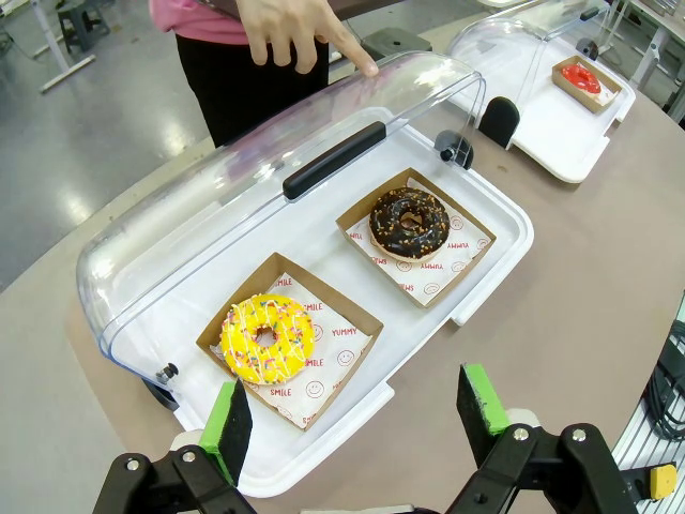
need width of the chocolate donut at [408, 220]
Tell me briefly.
About 9 cm across.
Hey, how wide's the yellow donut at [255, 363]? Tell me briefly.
That'd be about 9 cm.
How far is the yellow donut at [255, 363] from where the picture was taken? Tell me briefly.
It's roughly 35 cm from the lens.
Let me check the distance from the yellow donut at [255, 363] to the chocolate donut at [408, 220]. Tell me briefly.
Just about 23 cm.
